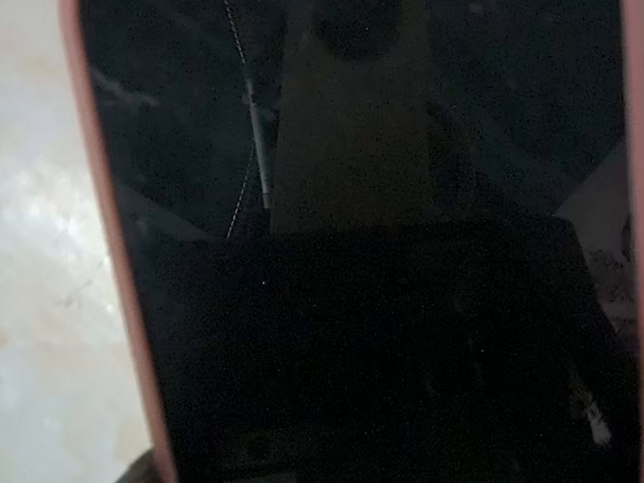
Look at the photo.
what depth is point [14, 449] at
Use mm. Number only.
141
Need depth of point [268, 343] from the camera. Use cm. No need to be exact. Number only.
9
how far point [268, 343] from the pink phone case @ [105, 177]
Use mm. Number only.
30
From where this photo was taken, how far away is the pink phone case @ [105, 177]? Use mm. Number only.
82
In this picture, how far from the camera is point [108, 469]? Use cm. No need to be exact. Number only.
14
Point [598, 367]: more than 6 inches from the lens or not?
No.
